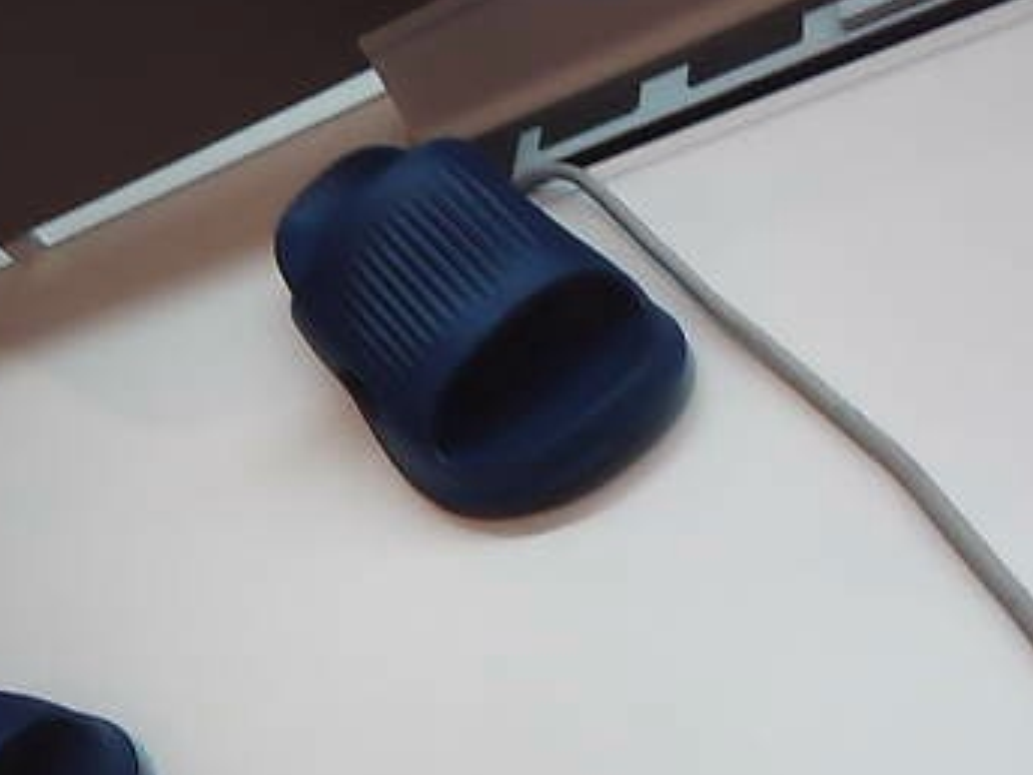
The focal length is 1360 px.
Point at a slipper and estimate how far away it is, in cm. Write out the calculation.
Pixel: (502, 361)
Edge pixels: (371, 423), (564, 230)
Size in the image = √((564 - 371)² + (423 - 230)²) = 273 px
Actual size ≈ 10.7 cm
Depth = focal length · actual size / size in the image = 1360 · 10.7 / 273 = 53.3 cm
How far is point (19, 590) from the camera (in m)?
0.68
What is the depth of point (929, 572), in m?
0.40
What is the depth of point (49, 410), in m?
0.78
